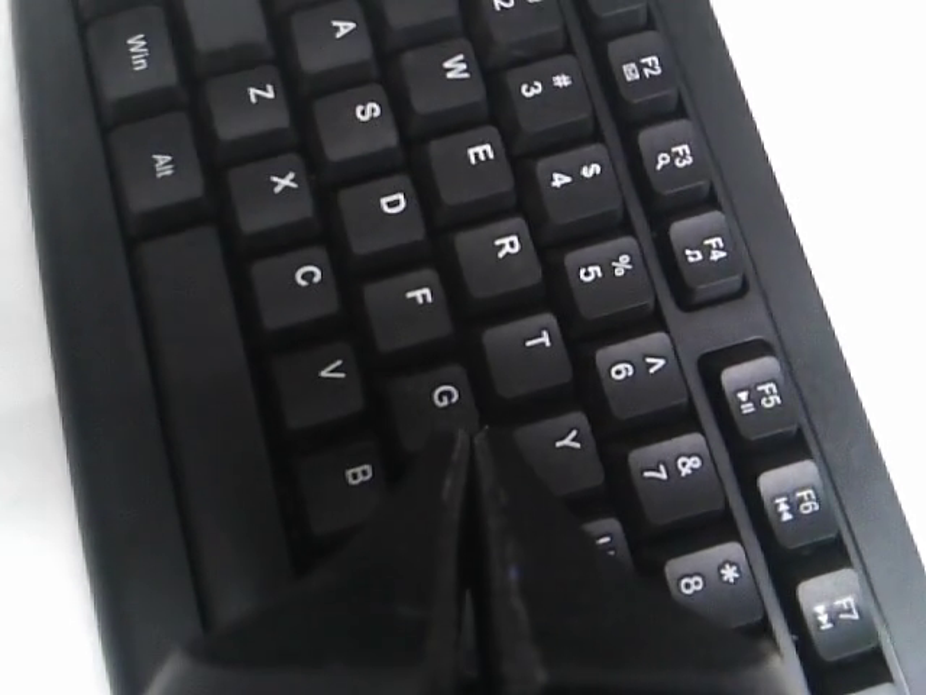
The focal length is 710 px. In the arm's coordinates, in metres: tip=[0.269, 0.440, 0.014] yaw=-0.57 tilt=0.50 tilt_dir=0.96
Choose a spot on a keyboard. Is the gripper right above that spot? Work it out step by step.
Keyboard: pixel (342, 230)
Going straight down, the gripper lands at: (469, 513)
Offset right in the picture: about -0.025 m
Offset up in the picture: about 0.052 m
Picture right, in the arm's axes = (cos(yaw), sin(yaw)) = (cos(-0.57), sin(-0.57)) = (0.842, -0.540)
Picture up, in the arm's axes = (-sin(yaw), cos(yaw)) = (0.540, 0.842)
Move = offset right * picture right + offset up * picture up = -0.025 * (0.842, -0.540) + 0.052 * (0.540, 0.842) = (0.007, 0.057) m
Goal = tip + move = (0.269, 0.440) + (0.007, 0.057) = (0.276, 0.497) m
Distance to move = sqrt(0.007^2 + 0.057^2) = 0.057 m
Lined up (within 0.02 m)? 0.057 >= 0.02, so no
